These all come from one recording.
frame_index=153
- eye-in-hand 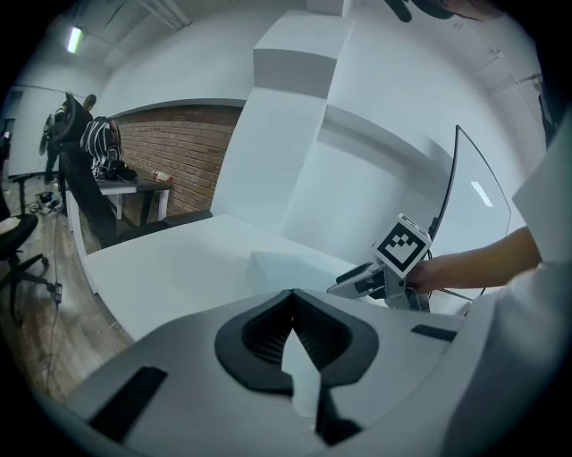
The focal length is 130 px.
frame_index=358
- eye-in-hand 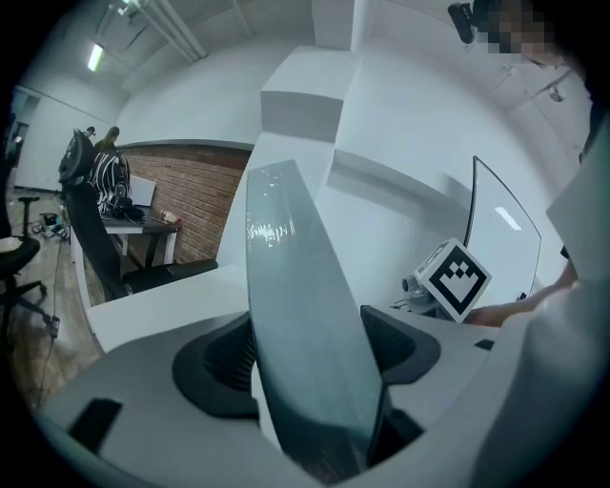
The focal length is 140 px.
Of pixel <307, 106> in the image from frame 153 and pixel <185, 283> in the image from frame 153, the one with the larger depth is pixel <307, 106> in the image from frame 153.
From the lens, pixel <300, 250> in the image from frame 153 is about 600 millimeters away.
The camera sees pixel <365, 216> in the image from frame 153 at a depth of 768 millimeters.
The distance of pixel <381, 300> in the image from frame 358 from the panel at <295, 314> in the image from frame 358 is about 887 millimeters.
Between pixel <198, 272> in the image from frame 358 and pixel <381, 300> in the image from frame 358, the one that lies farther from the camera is pixel <381, 300> in the image from frame 358.
